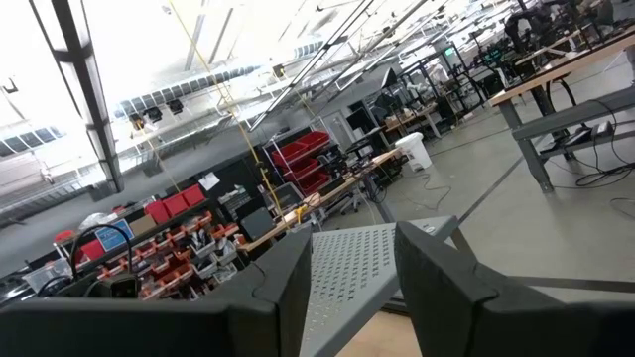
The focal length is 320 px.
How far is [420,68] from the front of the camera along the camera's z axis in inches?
220.56

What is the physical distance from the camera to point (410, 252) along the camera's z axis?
8.8cm

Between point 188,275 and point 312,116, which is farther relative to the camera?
point 312,116

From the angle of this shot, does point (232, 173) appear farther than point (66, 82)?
Yes

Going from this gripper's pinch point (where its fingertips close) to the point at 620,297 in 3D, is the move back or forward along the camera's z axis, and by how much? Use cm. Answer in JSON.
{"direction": "forward", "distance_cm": 115.7}

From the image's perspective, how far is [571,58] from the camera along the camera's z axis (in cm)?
201.8

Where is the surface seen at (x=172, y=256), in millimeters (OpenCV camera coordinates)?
(-1036, 529, 2249)

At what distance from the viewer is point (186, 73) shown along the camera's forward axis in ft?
14.044

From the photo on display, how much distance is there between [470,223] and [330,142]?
305.5cm

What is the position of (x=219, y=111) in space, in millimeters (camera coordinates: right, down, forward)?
(-1515, -1067, 4880)

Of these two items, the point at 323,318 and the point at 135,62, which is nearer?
the point at 323,318

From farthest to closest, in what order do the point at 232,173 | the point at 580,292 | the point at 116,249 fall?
the point at 232,173 > the point at 116,249 > the point at 580,292

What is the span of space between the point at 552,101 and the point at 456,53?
3.109 metres

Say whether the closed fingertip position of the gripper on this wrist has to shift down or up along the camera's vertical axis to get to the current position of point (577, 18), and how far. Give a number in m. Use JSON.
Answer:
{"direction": "up", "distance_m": 1.120}

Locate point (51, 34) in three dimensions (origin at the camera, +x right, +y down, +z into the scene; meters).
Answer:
(-1.454, -0.799, 1.721)

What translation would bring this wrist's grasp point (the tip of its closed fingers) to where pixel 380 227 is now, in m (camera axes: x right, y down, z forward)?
(0.066, 0.039, 0.289)

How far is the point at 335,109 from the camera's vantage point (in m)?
5.498

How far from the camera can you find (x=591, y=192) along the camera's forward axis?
2.067 metres

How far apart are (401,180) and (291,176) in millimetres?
1694

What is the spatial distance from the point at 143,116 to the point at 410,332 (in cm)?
485.0

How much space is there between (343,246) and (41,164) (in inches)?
185.96

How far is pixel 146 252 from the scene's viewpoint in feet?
7.102

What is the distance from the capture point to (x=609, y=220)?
174.1 cm

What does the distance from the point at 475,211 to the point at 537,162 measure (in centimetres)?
60.8

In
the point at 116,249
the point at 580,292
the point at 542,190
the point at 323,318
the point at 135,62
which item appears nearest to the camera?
the point at 323,318

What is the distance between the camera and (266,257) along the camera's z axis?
7.8 cm

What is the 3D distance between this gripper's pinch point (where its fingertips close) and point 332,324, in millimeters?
158
